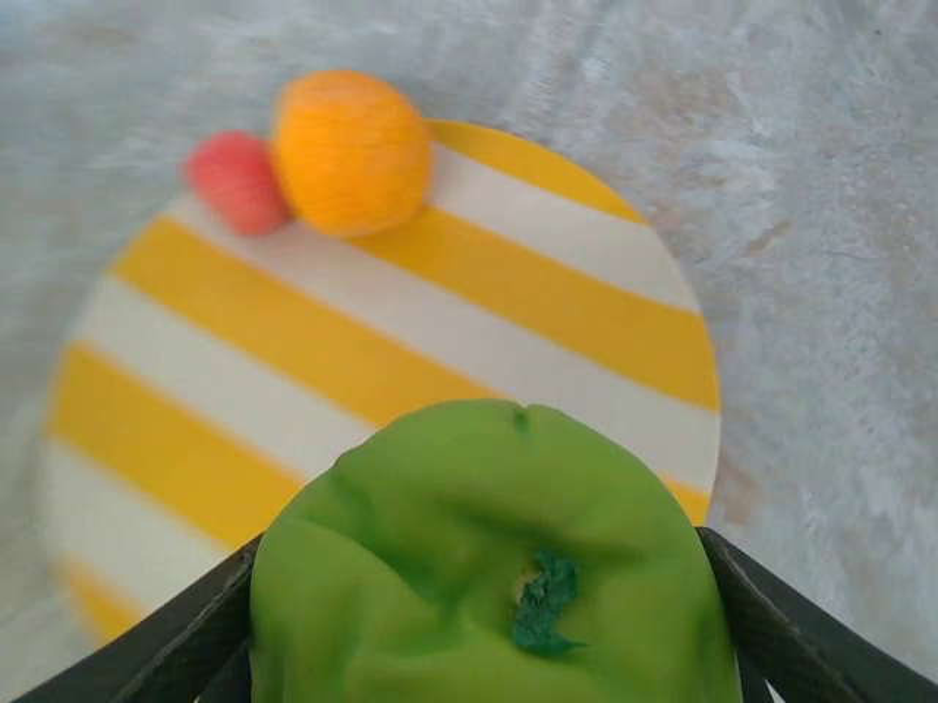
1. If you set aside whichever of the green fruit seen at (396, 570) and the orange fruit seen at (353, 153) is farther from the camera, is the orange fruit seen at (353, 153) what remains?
no
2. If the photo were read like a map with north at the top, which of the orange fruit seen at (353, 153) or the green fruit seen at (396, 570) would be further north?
the orange fruit
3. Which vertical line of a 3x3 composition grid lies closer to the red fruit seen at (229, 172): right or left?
left
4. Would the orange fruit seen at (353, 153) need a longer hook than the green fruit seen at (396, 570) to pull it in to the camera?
yes
